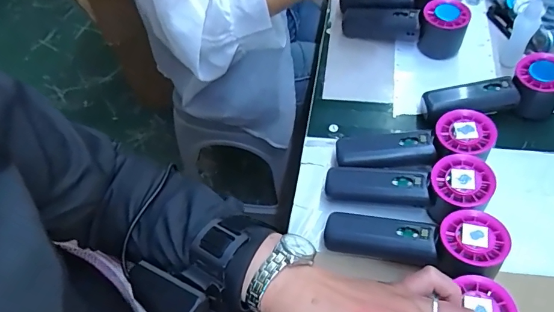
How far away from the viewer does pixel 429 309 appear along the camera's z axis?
26.5 centimetres

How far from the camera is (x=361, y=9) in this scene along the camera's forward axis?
1.831 ft

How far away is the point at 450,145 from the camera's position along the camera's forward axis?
38.8 cm

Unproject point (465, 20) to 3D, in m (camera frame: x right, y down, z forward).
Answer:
(0.230, -0.163, 0.486)

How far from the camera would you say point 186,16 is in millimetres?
537

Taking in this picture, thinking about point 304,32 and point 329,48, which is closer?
point 329,48

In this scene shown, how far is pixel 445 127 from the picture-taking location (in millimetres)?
400

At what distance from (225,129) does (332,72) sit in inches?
15.95

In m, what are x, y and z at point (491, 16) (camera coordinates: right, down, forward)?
(0.302, -0.194, 0.559)

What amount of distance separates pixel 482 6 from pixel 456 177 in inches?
13.34

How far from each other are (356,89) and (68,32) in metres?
1.617

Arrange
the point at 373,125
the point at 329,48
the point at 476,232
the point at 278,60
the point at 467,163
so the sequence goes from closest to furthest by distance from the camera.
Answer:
the point at 476,232, the point at 467,163, the point at 373,125, the point at 329,48, the point at 278,60

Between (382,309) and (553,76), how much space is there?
1.127ft

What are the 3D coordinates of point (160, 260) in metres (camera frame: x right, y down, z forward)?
(-0.089, 0.082, 0.322)

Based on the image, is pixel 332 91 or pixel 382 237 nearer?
pixel 382 237

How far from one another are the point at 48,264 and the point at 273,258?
135 mm

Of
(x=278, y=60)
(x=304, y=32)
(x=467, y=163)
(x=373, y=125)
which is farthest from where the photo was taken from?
(x=304, y=32)

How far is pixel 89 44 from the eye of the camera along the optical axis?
68.85 inches

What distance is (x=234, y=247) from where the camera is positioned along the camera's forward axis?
0.964ft

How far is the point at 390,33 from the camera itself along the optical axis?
0.542 meters

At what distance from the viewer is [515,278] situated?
351mm

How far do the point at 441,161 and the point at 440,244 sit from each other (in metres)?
0.087
